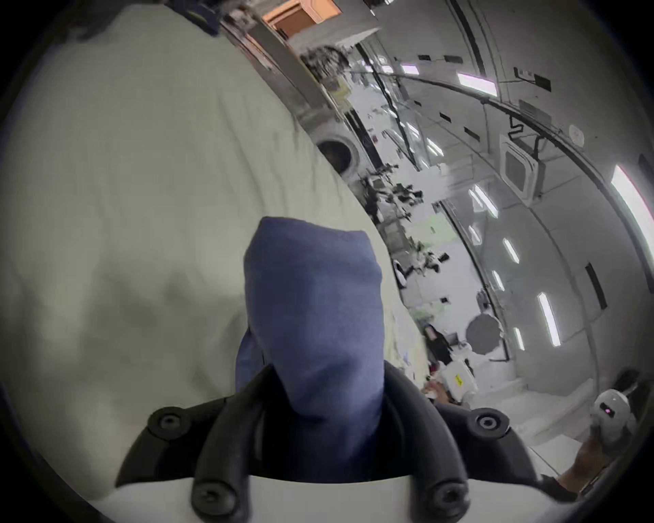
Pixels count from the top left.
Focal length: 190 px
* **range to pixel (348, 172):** 1.505 m.
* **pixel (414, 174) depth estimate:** 6.289 m.
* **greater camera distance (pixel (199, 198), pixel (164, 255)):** Pixel (199, 198).
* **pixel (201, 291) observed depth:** 0.176 m.
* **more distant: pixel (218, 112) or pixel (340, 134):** Pixel (340, 134).
